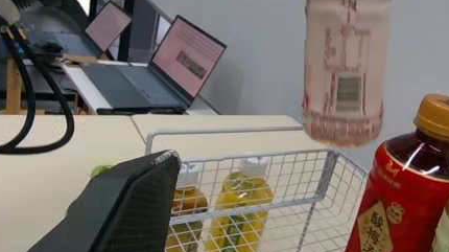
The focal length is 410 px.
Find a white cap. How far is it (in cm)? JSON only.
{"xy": [255, 165], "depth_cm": 45.7}
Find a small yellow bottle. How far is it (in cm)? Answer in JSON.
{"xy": [231, 248], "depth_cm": 46.6}
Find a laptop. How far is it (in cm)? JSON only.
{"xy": [166, 84], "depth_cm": 112.8}
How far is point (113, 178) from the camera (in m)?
0.076
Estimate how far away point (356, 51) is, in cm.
27.6
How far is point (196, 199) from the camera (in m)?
0.412
